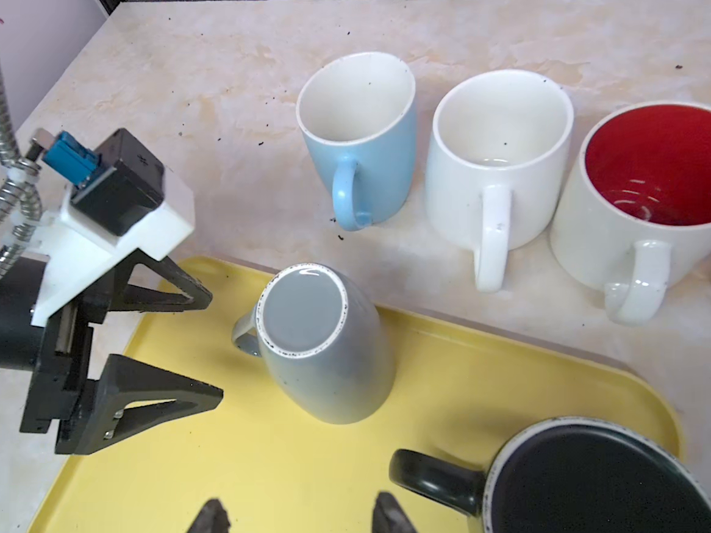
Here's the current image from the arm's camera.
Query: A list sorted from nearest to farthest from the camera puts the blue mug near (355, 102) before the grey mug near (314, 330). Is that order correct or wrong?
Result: Wrong.
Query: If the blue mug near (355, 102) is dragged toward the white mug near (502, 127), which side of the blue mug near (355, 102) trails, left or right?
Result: Left.
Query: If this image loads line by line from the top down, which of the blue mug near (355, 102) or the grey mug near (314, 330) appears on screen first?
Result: The blue mug.
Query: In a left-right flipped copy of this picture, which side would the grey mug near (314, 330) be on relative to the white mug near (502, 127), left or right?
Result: Right.
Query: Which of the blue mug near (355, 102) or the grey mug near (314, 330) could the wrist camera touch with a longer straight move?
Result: The blue mug.
